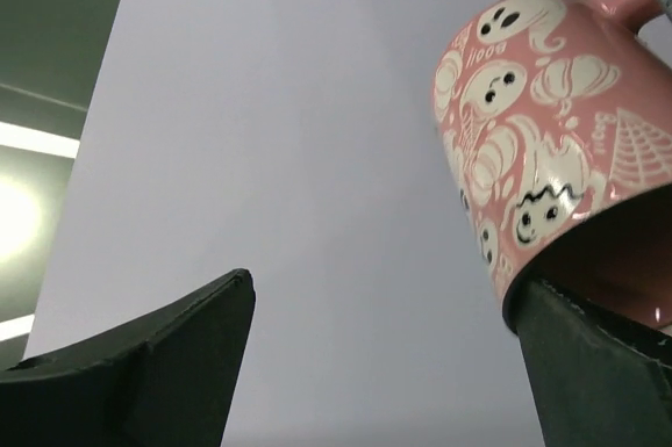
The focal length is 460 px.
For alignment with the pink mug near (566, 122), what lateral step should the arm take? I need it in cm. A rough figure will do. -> Approximately 5cm to the right.
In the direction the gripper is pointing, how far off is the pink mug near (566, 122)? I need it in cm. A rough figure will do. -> Approx. 2cm.
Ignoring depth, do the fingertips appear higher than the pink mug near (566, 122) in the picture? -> No.
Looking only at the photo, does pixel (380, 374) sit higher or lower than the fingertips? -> Pixel (380, 374) is lower in the photo.
